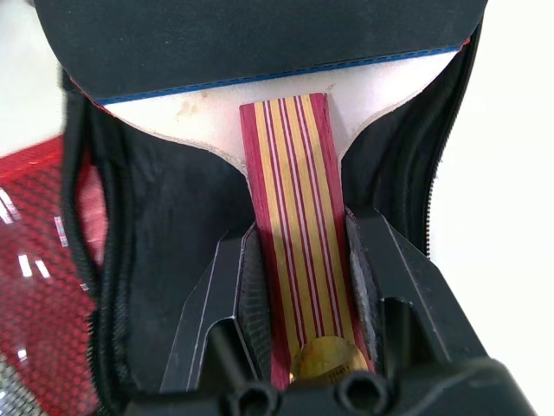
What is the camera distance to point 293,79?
10.4cm

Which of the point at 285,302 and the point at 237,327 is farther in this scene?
the point at 285,302

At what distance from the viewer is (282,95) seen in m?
0.103

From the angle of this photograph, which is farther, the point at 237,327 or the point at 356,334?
the point at 356,334

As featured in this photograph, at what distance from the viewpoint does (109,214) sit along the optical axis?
12.9 centimetres

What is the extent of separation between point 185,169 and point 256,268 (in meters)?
0.057

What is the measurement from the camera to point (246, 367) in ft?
0.203

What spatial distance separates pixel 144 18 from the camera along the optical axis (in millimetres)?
105

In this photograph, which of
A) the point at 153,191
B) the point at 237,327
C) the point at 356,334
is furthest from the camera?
the point at 153,191

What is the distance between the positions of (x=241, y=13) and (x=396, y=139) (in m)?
0.067

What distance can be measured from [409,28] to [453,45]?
0.61 inches

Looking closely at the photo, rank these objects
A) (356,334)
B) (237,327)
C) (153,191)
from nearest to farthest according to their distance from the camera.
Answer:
1. (237,327)
2. (356,334)
3. (153,191)

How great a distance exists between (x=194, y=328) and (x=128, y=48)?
0.289 feet

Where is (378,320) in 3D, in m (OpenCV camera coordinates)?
(0.020, 0.021, 0.063)

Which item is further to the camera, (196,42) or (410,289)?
(196,42)

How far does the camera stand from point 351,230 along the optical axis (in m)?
0.086

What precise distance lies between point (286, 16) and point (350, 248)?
7.4 centimetres

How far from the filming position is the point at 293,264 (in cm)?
8.8

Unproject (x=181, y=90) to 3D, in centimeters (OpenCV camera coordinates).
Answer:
(-2.8, -3.6, 10.5)

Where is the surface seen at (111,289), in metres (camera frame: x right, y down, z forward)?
(-0.060, 0.030, 0.126)

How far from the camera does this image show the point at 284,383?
8.5 centimetres

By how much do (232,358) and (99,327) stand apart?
87 millimetres

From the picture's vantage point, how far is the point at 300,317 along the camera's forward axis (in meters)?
0.087
